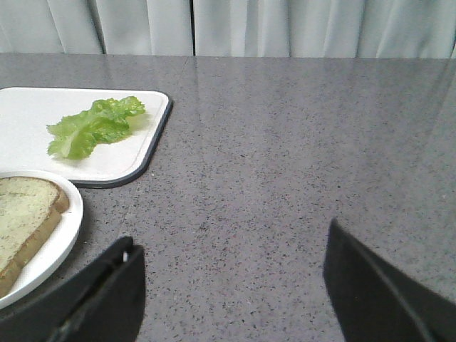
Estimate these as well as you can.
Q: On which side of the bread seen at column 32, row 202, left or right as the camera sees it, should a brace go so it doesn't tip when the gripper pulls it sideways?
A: Right.
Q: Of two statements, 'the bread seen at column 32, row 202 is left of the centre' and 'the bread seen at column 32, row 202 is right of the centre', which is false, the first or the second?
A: The second.
